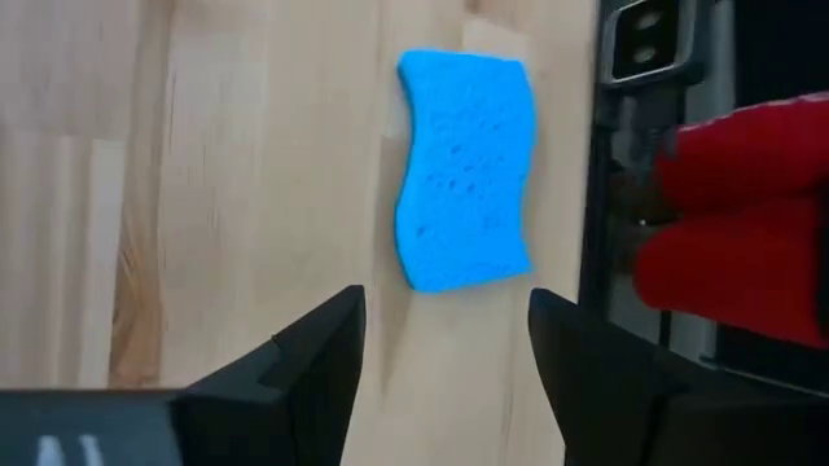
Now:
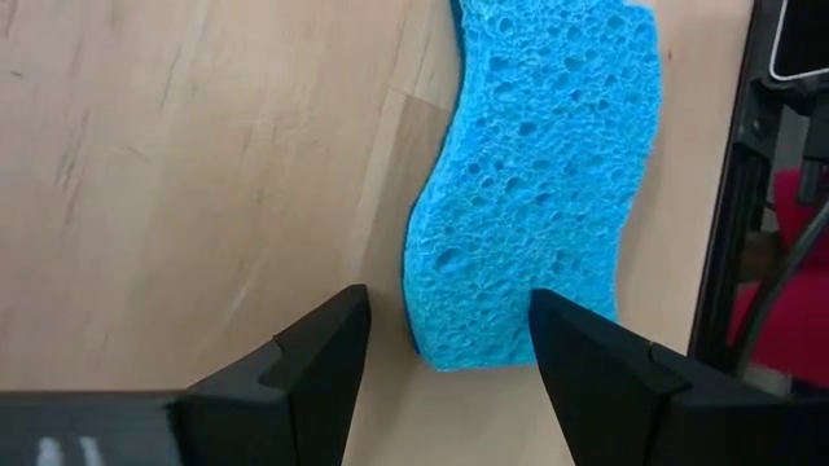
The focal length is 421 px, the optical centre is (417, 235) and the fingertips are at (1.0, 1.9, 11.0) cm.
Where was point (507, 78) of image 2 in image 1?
[441, 121]
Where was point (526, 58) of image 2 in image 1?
[450, 107]
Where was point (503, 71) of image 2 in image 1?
[438, 118]
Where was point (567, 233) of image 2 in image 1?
[489, 205]
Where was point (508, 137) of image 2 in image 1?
[446, 156]
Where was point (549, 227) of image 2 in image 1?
[478, 203]
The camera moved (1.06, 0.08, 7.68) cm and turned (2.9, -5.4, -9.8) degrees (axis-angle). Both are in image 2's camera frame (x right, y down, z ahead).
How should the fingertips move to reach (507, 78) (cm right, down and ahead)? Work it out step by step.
Same point in image 1: (441, 121)
Lens distortion: small
Without the rotation = (441, 121) rotated by (-2.9, 5.4, 9.8) degrees = (498, 151)
Disparity in y = 151 − 78 = 73 px
Pixels from centre = 151 − 235 = -84 px
Depth = (focal length × move down − pixels from centre × move ahead) / disparity = (421 × 0.08 − (-84) × 7.68) / 73 = (33.68 − (-645.12)) / 73 = 678.8 / 73 = 9.3 cm
Right of the camera = (x − centre x) × depth / focal length = (507 − 417) × 9.3 / 421 = 2.0 cm
Down from the camera = (y − centre y) × depth / focal length = (78 − 235) × 9.3 / 421 = -3.5 cm
From the fingertips = (right, down, depth) − fingertips = (2.0, -3.5, 9.3) − (1.0, 1.9, 11.0) = (1.0, -5.4, -1.7) cm
Would closing now pinch that exact spot? no
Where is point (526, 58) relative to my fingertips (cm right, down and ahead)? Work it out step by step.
Same point in image 1: (450, 107)
Lens distortion: small
Without the rotation = (450, 107) rotated by (-2.9, 5.4, 9.8) degrees = (509, 139)
Disparity in y = 139 − 58 = 81 px
Pixels from centre = 139 − 235 = -96 px
Depth = (focal length × move down − pixels from centre × move ahead) / disparity = (421 × 0.08 − (-96) × 7.68) / 81 = (33.68 − (-737.28)) / 81 = 770.96 / 81 = 9.5 cm
Right of the camera = (x − centre x) × depth / focal length = (526 − 417) × 9.5 / 421 = 2.5 cm
Down from the camera = (y − centre y) × depth / focal length = (58 − 235) × 9.5 / 421 = -4.0 cm
From the fingertips = (right, down, depth) − fingertips = (2.5, -4.0, 9.5) − (1.0, 1.9, 11.0) = (1.5, -5.9, -1.5) cm
Would closing now pinch that exact spot? no
